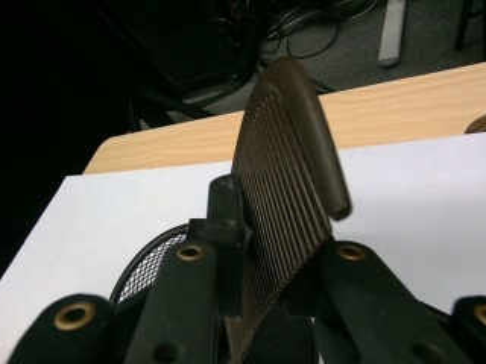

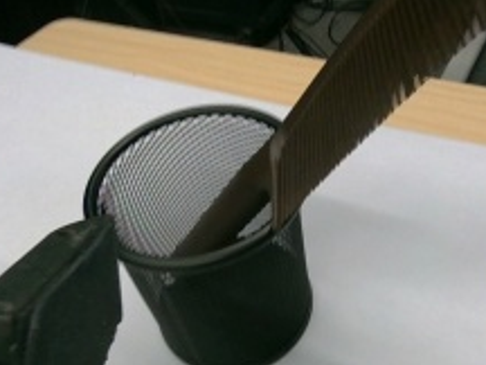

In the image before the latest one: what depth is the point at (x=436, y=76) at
~313 millimetres.
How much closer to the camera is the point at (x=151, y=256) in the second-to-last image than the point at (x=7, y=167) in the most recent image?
191 millimetres.
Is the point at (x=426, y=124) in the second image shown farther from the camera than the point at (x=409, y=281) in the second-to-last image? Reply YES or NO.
YES.
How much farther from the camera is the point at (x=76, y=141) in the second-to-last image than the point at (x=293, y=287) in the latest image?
1114 millimetres.
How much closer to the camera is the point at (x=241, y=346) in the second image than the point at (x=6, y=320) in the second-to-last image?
153 millimetres.
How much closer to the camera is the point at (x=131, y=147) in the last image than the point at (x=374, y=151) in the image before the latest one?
51 millimetres.
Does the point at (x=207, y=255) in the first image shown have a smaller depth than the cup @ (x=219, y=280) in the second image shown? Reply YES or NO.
YES.
